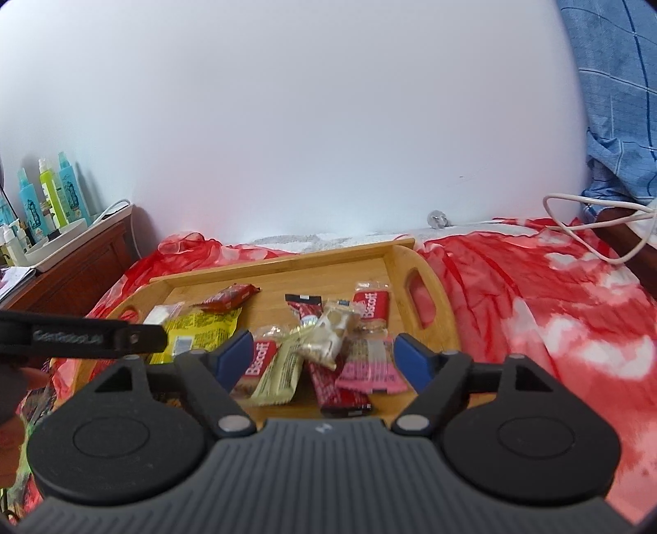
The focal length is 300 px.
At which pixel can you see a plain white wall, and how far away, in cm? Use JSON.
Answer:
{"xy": [308, 123], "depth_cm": 48.8}

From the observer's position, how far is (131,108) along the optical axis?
0.52 metres

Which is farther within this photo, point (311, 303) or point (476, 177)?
point (476, 177)

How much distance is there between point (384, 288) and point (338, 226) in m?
0.27

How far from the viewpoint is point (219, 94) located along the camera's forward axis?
0.48 m

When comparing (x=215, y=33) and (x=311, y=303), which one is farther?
(x=215, y=33)

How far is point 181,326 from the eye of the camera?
28.0cm

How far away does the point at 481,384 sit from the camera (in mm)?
80

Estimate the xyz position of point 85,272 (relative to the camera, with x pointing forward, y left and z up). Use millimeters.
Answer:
(463, 467, -22)

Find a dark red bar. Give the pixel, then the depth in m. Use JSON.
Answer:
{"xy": [339, 390], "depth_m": 0.187}

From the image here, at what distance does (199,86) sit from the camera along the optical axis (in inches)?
18.89

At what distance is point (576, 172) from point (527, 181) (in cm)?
11.7

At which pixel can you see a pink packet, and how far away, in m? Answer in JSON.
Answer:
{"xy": [370, 366], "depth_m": 0.194}

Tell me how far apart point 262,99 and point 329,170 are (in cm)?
17.8

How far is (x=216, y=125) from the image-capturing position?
1.688ft

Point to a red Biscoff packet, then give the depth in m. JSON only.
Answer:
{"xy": [370, 305], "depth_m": 0.281}

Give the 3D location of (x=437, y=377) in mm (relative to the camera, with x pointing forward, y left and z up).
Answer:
(77, -32, -32)

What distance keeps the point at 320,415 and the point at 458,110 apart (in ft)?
1.57

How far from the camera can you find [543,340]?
0.671 ft

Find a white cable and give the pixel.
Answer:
(596, 222)

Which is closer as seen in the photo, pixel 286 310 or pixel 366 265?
pixel 286 310

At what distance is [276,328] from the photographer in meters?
0.28

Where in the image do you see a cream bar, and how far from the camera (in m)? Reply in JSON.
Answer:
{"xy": [283, 370], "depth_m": 0.209}
